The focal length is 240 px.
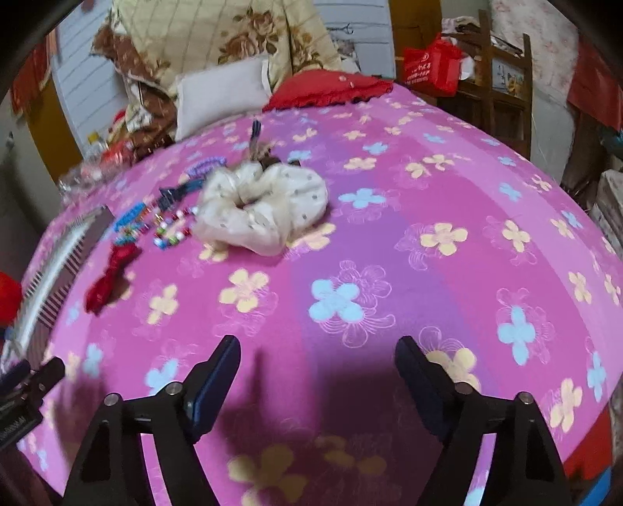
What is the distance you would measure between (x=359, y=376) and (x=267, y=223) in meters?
0.13

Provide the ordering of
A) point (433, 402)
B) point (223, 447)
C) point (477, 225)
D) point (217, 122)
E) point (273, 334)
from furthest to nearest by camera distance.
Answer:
point (217, 122) → point (477, 225) → point (273, 334) → point (223, 447) → point (433, 402)

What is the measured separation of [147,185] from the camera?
0.40m

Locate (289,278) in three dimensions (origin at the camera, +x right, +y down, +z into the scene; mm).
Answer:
(-19, 2, 183)

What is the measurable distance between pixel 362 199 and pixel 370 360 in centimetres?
16.2

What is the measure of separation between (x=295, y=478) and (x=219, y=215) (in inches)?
7.67

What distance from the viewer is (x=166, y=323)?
173mm

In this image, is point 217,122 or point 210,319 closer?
point 210,319

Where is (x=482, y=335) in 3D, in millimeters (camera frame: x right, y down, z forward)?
(113, 40, 128)

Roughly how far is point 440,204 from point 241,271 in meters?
0.20

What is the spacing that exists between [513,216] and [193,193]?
419mm

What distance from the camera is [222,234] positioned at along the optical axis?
0.18 meters

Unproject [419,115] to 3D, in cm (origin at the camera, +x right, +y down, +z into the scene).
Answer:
(24.3, -36.8, 42.0)

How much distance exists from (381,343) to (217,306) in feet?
0.41

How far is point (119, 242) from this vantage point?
0.825ft

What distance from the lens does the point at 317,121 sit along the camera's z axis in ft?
1.43

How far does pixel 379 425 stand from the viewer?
0.360ft

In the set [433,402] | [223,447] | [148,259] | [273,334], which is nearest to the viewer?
[433,402]

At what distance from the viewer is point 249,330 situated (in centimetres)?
16.0

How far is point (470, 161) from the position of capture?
0.27 meters

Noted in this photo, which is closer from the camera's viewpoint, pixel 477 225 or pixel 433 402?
pixel 433 402

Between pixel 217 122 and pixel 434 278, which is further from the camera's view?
pixel 217 122

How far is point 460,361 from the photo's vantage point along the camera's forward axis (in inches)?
4.80
